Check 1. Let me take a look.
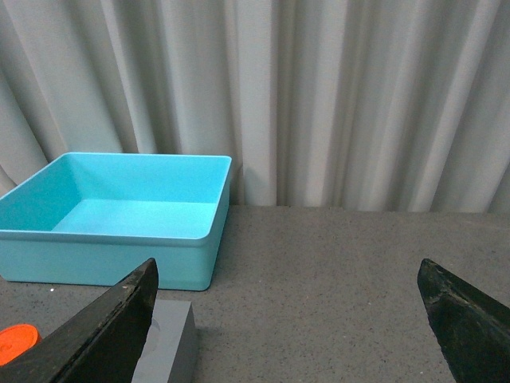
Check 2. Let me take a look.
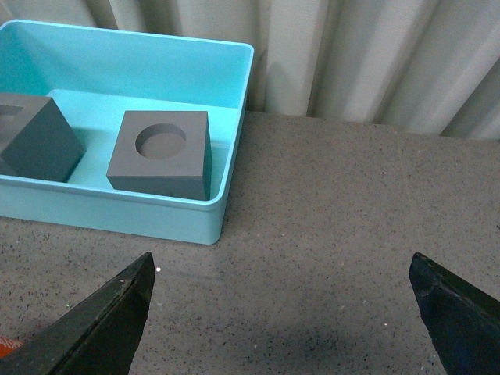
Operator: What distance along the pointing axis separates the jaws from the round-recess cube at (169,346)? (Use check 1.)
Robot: 10.1 cm.
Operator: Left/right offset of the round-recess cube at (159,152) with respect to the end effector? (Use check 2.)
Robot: 10.1 cm left.
